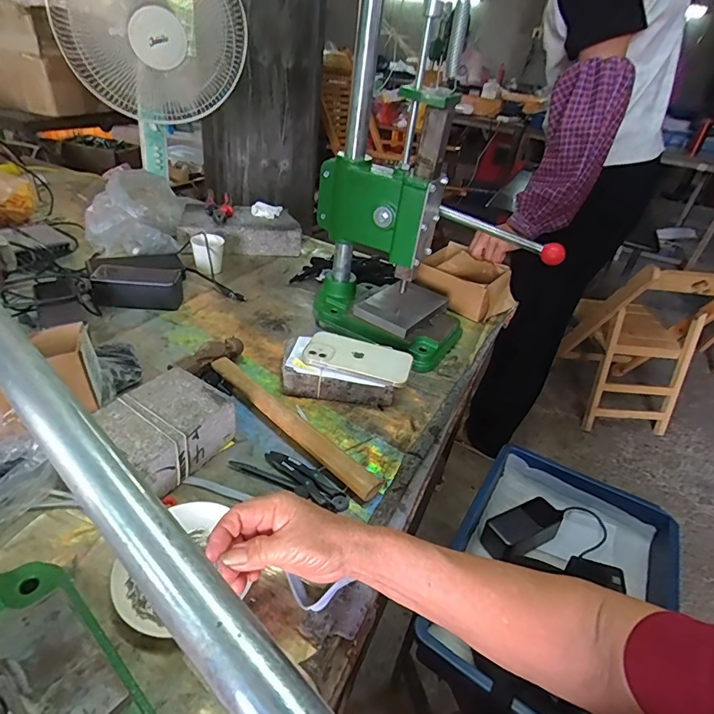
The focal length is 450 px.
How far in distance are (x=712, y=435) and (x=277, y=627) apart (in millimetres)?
1607

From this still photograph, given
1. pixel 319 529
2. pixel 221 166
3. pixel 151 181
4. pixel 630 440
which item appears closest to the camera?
pixel 319 529

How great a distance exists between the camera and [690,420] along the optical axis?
149.0cm

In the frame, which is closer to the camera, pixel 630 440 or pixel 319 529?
pixel 319 529

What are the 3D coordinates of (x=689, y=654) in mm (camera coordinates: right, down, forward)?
(186, 166, 251)

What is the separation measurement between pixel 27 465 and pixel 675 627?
0.545m

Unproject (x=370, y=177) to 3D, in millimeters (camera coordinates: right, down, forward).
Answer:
(20, -263, 657)

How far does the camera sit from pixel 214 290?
2.680 ft

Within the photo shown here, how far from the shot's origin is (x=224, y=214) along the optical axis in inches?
36.48

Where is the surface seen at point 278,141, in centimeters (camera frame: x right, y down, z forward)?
(-31.2, -85.6, 178.3)

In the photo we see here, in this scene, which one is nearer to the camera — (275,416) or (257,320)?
(275,416)

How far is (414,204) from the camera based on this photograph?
0.631m

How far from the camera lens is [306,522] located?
13.51 inches

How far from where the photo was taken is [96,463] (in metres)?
0.131

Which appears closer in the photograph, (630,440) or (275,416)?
(275,416)

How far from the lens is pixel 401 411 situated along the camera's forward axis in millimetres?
621

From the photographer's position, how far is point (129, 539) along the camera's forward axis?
117mm

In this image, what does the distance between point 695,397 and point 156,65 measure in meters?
1.930

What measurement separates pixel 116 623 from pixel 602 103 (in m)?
0.922

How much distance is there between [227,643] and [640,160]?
995 millimetres

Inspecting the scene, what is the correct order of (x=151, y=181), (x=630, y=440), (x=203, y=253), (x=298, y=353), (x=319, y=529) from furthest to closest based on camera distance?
(x=630, y=440) > (x=151, y=181) > (x=203, y=253) > (x=298, y=353) > (x=319, y=529)

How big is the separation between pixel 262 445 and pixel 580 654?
0.368 metres

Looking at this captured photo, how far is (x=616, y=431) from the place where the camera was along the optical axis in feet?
4.641
